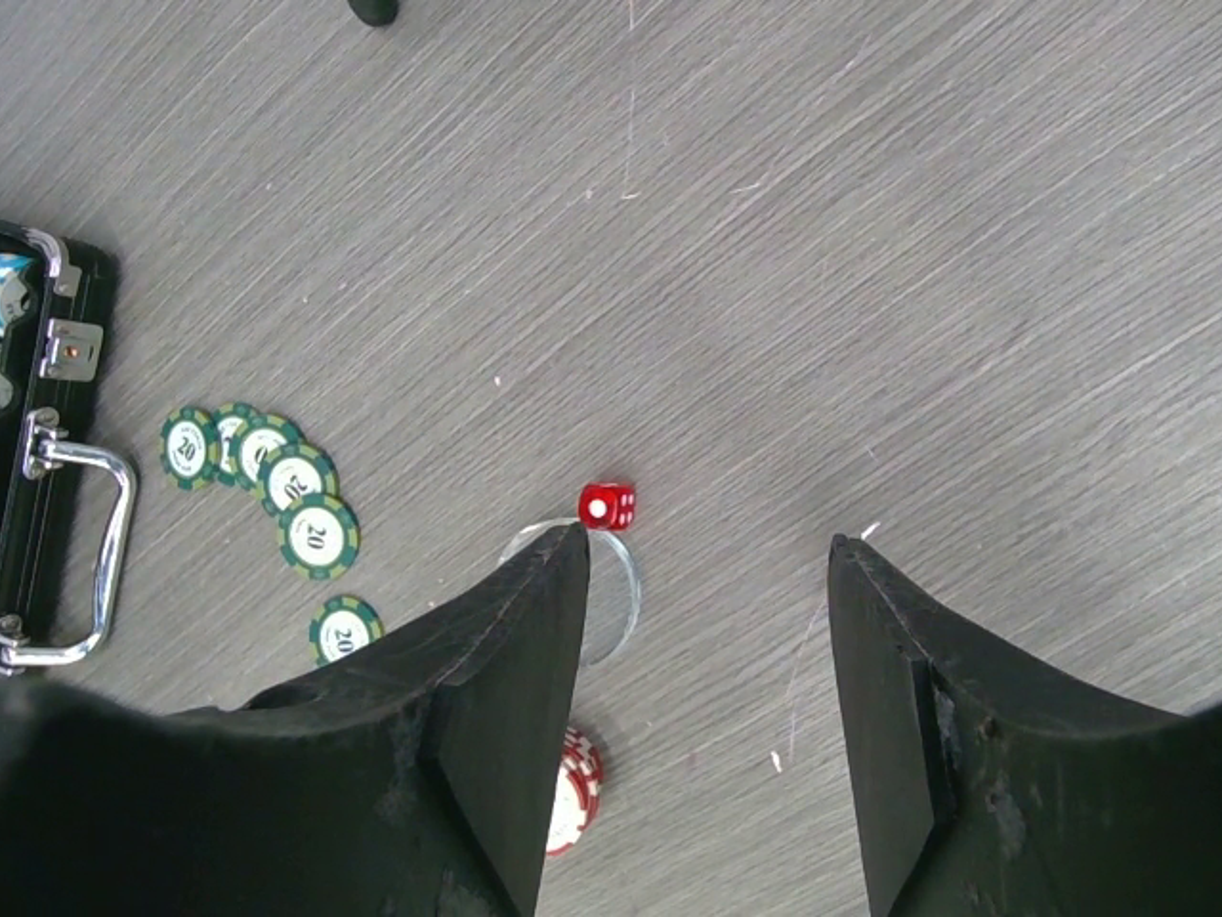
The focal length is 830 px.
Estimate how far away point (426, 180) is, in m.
0.362
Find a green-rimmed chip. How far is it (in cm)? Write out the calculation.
Location: (317, 533)
Opposite edges: (300, 498), (338, 575)
Size in the image = sqrt((338 - 300)^2 + (575 - 498)^2) = 86 px
Physical size ≈ 3.9 cm
Distance = focal length * physical size / size in the image = 830 * 3.9 / 86 = 37.6 cm
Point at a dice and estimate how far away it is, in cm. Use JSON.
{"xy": [604, 497], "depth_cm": 32.6}
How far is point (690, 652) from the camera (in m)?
0.334
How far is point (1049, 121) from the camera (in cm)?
29.3
